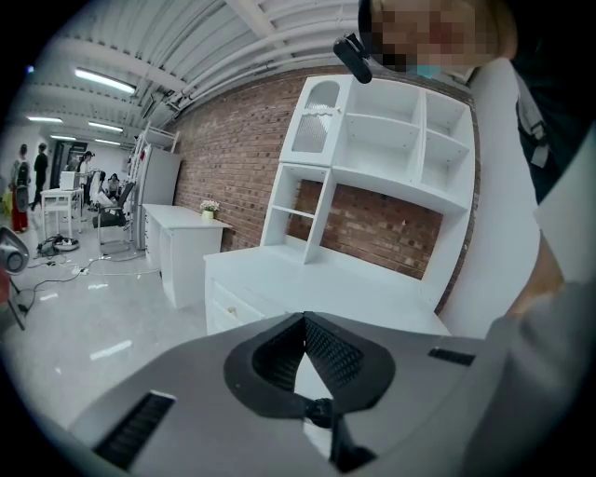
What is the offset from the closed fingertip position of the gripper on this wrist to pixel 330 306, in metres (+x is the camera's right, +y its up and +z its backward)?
(0.087, -0.160, -0.298)

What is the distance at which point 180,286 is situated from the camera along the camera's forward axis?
0.91 metres

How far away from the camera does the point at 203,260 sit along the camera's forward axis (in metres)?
1.07

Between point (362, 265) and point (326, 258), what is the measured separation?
229 millimetres

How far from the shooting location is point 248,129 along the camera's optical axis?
1.16 m

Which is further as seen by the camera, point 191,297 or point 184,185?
point 184,185

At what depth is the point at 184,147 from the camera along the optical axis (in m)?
1.67

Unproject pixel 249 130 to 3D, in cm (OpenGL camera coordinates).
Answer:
(-50.4, 107.8, -115.8)

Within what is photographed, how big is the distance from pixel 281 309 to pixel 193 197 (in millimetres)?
1967

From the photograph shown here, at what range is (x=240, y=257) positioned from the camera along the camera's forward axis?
0.59 m

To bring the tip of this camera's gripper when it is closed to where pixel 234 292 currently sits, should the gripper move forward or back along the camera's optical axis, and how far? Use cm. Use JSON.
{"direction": "forward", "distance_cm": 32.7}

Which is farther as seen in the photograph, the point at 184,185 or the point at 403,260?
the point at 184,185

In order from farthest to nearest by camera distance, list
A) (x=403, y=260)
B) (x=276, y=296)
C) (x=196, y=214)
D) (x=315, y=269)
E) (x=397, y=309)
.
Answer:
(x=196, y=214) → (x=403, y=260) → (x=315, y=269) → (x=397, y=309) → (x=276, y=296)

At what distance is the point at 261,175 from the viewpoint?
3.714ft

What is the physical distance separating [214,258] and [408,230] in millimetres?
1068

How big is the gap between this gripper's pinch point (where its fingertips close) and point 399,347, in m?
0.07

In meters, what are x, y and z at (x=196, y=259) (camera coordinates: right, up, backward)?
(-0.852, -0.173, -1.011)

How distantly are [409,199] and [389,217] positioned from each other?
0.17 meters

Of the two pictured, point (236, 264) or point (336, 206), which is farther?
point (336, 206)

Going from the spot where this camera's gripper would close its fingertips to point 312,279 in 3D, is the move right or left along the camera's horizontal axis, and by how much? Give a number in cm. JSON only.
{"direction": "right", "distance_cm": 4.5}

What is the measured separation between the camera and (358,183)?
0.73 m

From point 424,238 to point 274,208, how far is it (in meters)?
0.95

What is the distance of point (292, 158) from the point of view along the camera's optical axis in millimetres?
679

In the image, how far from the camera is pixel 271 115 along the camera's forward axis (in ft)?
3.45

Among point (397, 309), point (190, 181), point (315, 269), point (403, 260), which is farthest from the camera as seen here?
point (190, 181)

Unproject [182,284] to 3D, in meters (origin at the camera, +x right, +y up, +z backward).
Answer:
(-0.955, -0.374, -0.917)

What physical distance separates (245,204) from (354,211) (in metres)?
0.93
